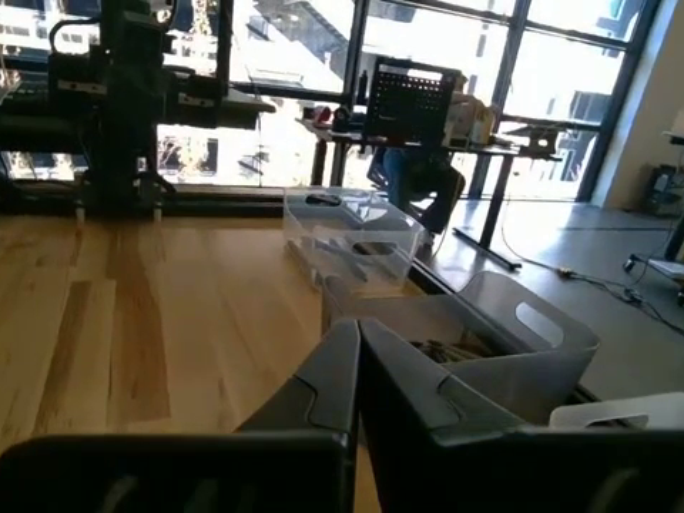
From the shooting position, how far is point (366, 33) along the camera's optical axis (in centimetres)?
369.6

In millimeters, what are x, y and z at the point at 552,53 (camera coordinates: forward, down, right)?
(4528, -1958, 2018)

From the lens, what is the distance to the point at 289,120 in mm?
3570

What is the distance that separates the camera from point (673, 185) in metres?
5.188

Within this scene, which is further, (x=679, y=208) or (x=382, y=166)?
(x=679, y=208)

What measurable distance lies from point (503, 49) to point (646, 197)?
8.212ft

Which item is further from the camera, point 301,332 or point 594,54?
point 594,54

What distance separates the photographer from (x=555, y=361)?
35.5cm

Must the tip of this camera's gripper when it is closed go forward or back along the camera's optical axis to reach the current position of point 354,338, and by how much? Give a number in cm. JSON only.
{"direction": "back", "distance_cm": 1.9}

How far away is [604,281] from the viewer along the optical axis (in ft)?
10.558

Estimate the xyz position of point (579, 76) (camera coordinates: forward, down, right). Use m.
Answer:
(4.744, -1.817, 2.381)

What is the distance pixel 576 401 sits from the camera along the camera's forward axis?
0.396 metres

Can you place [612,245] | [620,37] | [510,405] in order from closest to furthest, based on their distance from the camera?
[510,405] → [612,245] → [620,37]

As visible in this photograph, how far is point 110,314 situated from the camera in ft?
1.407

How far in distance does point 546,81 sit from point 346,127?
301.2 centimetres

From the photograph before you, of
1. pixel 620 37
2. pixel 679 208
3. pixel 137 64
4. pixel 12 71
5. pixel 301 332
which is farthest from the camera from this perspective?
pixel 679 208

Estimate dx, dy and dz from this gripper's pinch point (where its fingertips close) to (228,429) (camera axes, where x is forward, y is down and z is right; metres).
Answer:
(0.212, 0.104, -0.085)

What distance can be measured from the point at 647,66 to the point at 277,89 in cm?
381.8

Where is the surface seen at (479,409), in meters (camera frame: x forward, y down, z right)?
(0.065, 0.021, 0.019)

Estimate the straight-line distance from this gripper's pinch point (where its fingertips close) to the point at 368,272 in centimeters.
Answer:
44.3

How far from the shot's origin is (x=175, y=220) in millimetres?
693

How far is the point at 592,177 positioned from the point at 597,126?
1.847ft

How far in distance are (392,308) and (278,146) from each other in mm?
3338

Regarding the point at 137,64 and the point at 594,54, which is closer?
the point at 137,64

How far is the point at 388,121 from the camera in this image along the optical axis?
8.053 ft

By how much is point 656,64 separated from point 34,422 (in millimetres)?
5880

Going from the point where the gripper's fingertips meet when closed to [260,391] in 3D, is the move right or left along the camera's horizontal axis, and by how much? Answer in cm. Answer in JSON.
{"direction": "left", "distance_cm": 7.0}
